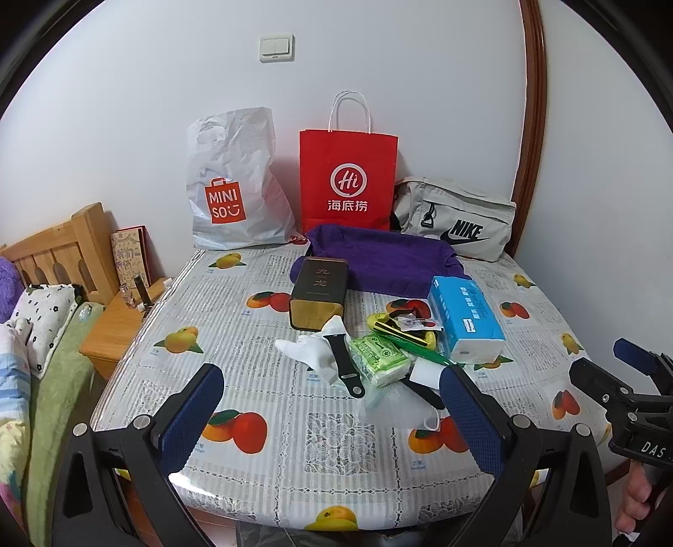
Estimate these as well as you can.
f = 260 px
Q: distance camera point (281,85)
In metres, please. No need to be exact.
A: 0.51 m
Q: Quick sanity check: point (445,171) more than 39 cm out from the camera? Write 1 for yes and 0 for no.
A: 1
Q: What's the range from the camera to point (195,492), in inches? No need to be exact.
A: 7 in
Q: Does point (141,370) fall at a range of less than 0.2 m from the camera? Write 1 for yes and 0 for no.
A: 0
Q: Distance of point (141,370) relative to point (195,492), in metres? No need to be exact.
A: 0.20 m
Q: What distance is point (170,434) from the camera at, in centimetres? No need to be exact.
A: 6 cm
